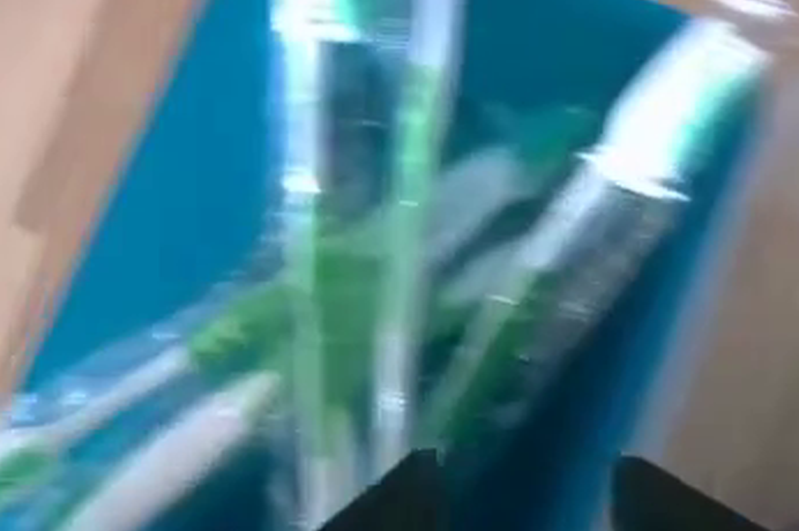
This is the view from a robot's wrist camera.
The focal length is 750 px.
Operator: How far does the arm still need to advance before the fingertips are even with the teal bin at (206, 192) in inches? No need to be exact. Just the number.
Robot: 3
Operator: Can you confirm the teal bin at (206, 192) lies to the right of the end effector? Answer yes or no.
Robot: No.
